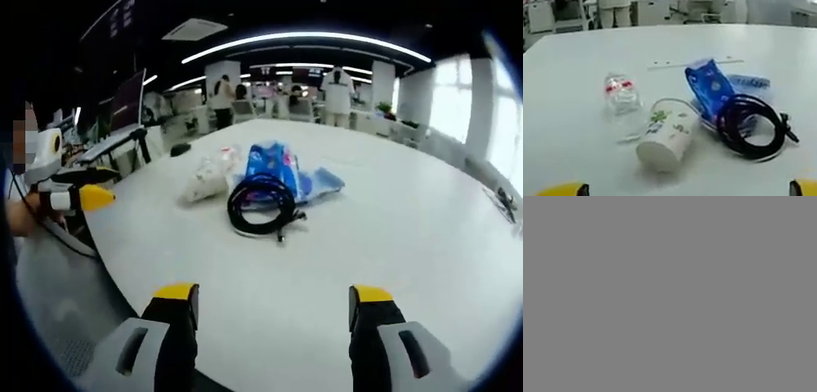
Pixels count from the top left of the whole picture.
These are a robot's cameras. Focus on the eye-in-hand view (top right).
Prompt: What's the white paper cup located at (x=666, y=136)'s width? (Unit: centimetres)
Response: 5 centimeters

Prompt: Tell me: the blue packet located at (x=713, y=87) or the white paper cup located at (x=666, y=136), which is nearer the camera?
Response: the white paper cup

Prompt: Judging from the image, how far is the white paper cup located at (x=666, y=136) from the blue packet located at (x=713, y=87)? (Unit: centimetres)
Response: 16 centimeters

